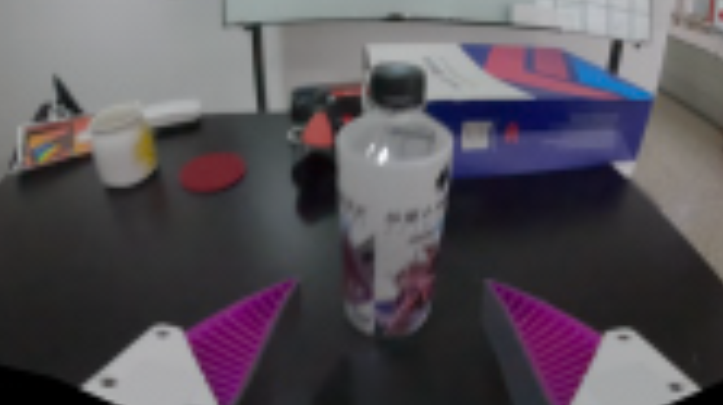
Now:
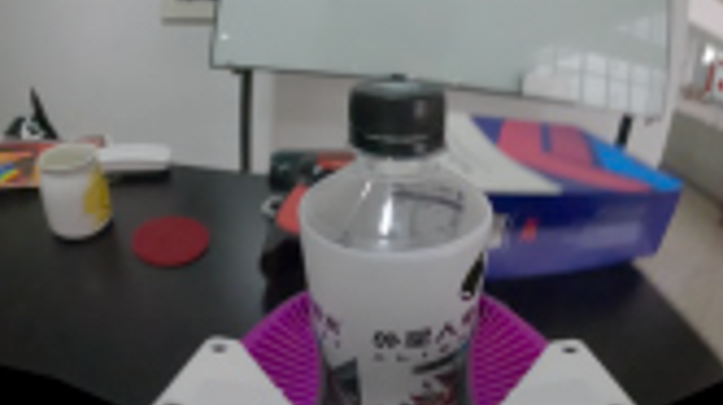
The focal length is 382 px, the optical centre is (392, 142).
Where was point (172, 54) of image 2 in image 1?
[180, 21]
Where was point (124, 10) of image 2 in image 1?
out of view
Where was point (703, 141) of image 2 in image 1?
[706, 69]
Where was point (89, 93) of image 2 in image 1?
[103, 71]
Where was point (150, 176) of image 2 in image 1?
[183, 127]
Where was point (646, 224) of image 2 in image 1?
[622, 131]
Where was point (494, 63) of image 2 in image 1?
out of view
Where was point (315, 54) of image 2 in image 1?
[318, 3]
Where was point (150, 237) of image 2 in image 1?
[194, 172]
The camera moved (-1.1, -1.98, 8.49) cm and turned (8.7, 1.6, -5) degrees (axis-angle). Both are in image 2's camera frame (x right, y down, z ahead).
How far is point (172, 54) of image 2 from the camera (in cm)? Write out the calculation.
Same point in image 1: (180, 21)
Lens distortion: too large to triangulate
Estimated depth ≈ 113.9 cm
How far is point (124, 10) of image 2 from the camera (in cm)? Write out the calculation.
Same point in image 1: out of view, so can't triangulate
Estimated depth ≈ 105.7 cm
